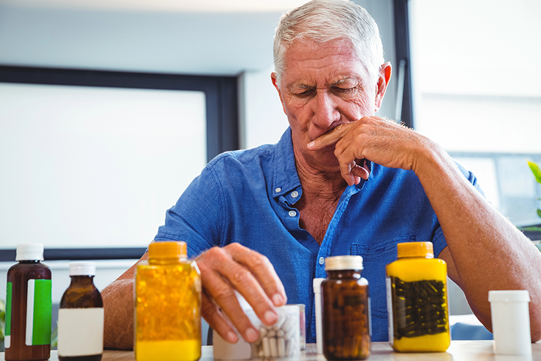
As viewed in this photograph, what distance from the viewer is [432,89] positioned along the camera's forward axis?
2.89 metres

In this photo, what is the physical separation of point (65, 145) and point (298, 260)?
2771 mm

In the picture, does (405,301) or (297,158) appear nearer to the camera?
(405,301)

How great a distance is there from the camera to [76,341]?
0.64 m

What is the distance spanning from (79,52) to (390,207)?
273cm

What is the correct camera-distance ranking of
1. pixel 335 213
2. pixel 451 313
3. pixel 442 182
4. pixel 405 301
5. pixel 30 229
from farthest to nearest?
pixel 30 229
pixel 451 313
pixel 335 213
pixel 442 182
pixel 405 301

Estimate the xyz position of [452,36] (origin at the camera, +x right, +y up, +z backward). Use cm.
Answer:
(100, 79, -275)

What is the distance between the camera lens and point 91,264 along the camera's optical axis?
0.66m

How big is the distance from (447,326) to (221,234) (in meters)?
0.67

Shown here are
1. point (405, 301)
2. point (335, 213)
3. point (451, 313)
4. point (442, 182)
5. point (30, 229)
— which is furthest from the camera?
point (30, 229)

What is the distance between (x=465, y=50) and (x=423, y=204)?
182 cm

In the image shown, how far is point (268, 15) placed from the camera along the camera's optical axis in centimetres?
288

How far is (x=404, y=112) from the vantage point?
312 centimetres

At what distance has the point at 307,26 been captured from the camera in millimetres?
1171

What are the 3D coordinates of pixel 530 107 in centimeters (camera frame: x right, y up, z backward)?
(118, 33, -225)

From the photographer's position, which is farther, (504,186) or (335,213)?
(504,186)

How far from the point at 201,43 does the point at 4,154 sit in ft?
4.99

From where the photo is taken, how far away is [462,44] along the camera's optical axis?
268cm

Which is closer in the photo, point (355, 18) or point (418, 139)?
point (418, 139)

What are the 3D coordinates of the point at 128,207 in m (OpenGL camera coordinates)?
(-0.99, -0.19, -3.48)

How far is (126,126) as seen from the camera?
3.56 metres

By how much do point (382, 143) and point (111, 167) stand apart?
281 cm

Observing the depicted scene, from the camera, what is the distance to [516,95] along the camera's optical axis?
2.35 metres
